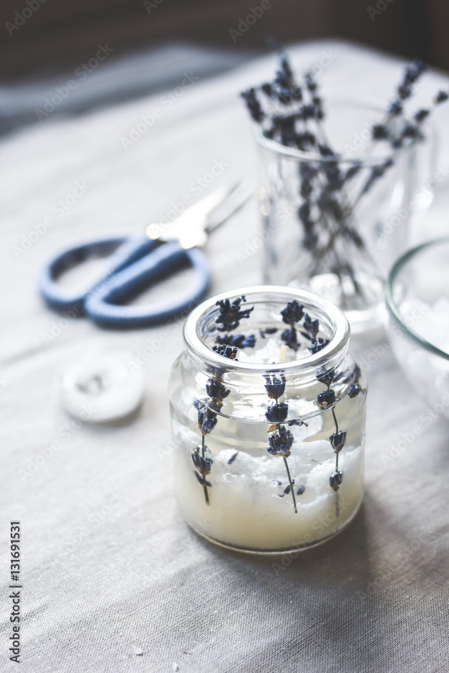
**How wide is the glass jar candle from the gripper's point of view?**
Looks like 2.4 inches.

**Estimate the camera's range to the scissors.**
18.9 inches.

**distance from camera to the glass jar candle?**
Looks like 12.8 inches.

